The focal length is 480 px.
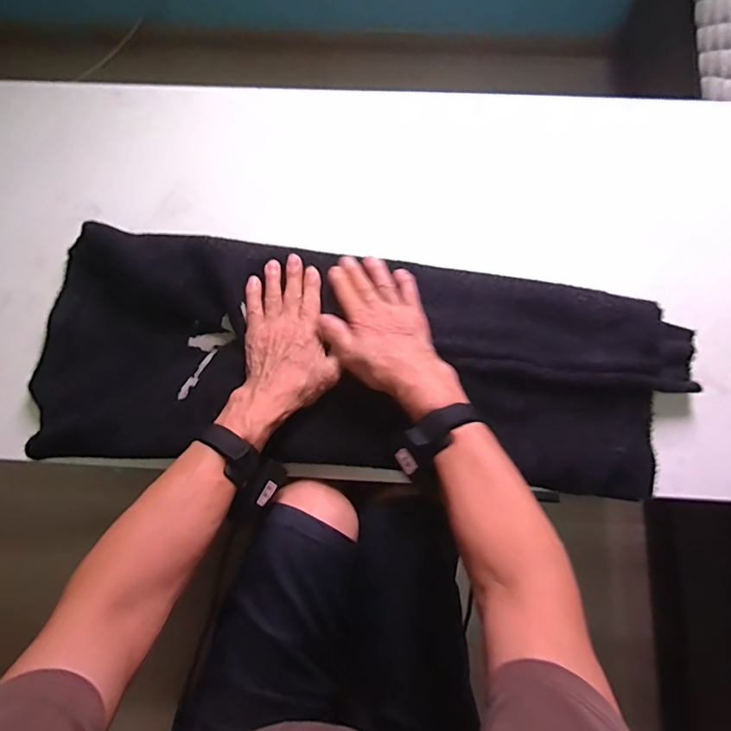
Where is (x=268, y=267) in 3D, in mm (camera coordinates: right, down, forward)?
(-108, -109, 537)

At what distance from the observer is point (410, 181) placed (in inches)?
25.35

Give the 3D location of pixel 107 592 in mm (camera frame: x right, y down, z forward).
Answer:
(-182, 160, 339)

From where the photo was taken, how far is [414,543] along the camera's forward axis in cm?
49.8

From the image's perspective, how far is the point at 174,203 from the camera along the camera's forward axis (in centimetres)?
59.9

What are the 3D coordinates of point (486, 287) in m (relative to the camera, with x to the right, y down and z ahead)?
(0.134, -0.086, 0.530)

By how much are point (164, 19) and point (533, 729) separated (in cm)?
141.9

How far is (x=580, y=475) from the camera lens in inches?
19.07

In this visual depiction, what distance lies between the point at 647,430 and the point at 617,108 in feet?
1.319

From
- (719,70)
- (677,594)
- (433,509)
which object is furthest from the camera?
(677,594)

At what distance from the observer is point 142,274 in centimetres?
53.9

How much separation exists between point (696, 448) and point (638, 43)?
95.2 cm

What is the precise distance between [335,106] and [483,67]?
78.5 centimetres

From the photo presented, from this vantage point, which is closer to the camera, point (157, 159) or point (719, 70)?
point (157, 159)

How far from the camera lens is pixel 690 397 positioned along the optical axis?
52.0cm

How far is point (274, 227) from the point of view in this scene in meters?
0.622

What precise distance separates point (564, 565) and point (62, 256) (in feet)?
2.040

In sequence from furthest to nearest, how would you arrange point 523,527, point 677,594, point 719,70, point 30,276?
point 677,594 > point 719,70 > point 30,276 > point 523,527

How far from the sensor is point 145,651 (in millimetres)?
344

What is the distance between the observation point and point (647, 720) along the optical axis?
2.625 feet

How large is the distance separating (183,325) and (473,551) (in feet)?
1.266

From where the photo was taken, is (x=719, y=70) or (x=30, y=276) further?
(x=719, y=70)
